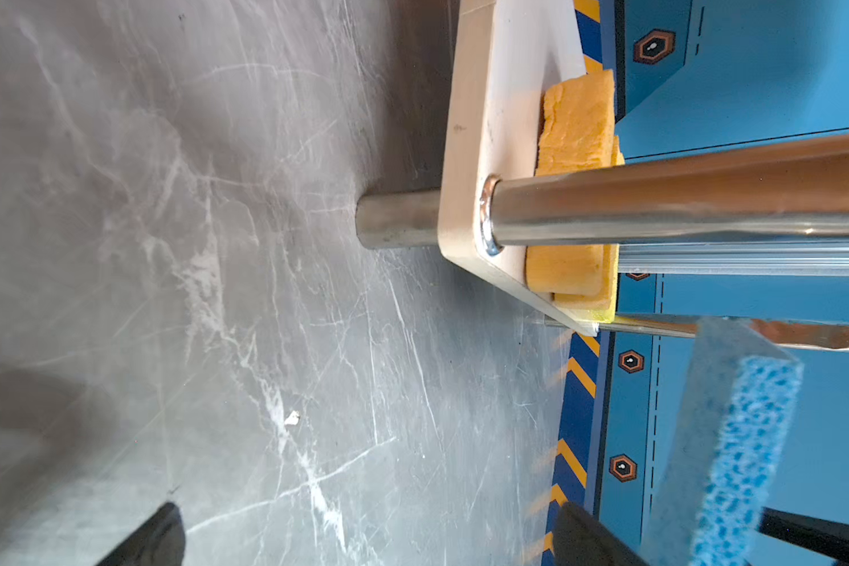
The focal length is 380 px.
Prompt: Whether the chrome post at column 667, row 206 is to the gripper's right. Write 1 for yes and 0 for no.
Response: 1

Prompt: How far forward until the jaws are level with the chrome post at column 667, row 206? (Unit: centimeters) Reply in plain English.
Response: 5.8 cm or so.

